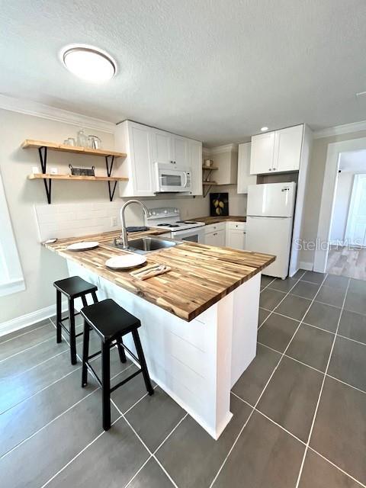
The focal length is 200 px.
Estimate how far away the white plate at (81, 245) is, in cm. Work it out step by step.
Endpoints: (66, 248), (99, 244)
Actual size ~ 30.3 cm
Apparent size = sqrt((99 - 66)**2 + (248 - 244)**2) = 33 px
Distance = focal length * actual size / apparent size = 200 * 30.3 / 33 = 183.6 cm
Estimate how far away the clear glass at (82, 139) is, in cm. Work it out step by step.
Endpoints: (82, 130), (82, 146)
Actual size ~ 19.4 cm
Apparent size = 146 - 130 = 16 px
Distance = focal length * actual size / apparent size = 200 * 19.4 / 16 = 242.5 cm
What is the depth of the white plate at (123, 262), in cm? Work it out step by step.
Endpoints: (105, 265), (146, 258)
Actual size ~ 27.9 cm
Apparent size = sqrt((146 - 105)**2 + (265 - 258)**2) = 42 px
Distance = focal length * actual size / apparent size = 200 * 27.9 / 42 = 132.9 cm
